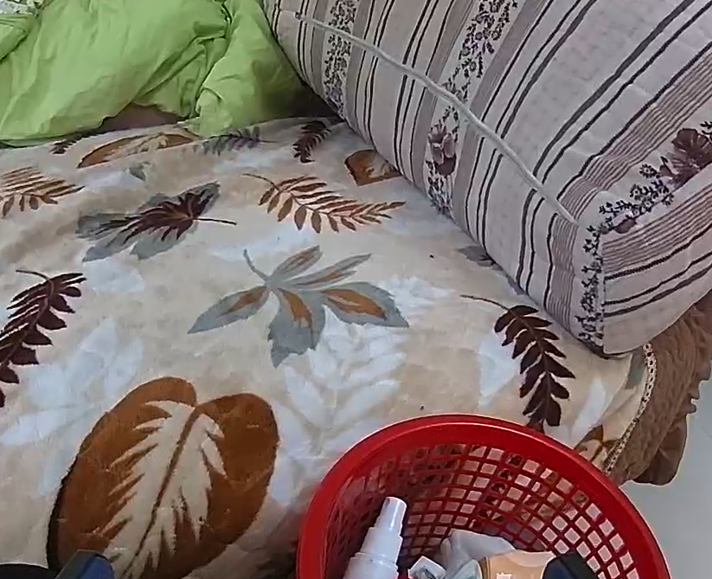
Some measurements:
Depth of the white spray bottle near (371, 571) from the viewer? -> Approximately 26.1 centimetres
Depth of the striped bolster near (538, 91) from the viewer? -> Approximately 41.5 centimetres
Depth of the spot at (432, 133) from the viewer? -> Approximately 56.8 centimetres
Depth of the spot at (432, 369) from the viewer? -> Approximately 35.9 centimetres
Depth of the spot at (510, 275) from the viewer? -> Approximately 48.4 centimetres
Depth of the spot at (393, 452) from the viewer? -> Approximately 28.4 centimetres
